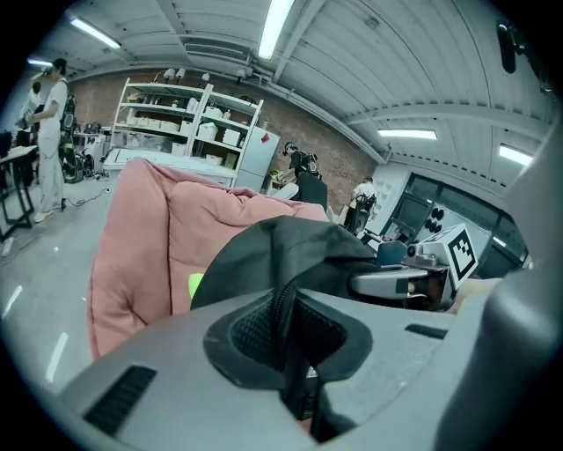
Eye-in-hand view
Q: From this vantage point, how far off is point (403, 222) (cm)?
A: 327.8 cm
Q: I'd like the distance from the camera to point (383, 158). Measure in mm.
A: 3351 mm
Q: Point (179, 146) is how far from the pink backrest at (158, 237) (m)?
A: 2.802 m
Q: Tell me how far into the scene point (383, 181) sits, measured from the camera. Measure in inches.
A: 135.0 in
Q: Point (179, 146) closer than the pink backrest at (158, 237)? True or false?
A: False
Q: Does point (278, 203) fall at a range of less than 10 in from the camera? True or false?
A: False
